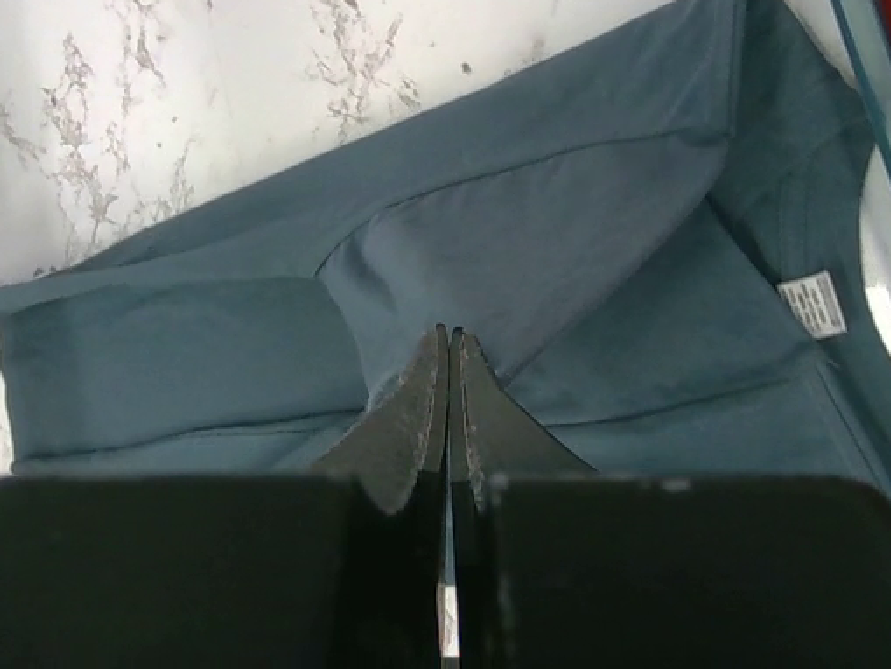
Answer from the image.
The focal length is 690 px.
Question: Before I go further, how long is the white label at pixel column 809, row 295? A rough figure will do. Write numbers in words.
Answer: three centimetres

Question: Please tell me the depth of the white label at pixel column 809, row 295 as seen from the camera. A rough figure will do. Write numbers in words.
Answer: twenty-nine centimetres

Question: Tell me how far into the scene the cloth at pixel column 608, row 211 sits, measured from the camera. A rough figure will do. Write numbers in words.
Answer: thirty-two centimetres

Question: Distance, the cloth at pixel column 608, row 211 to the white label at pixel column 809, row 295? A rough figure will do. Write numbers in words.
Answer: nine centimetres

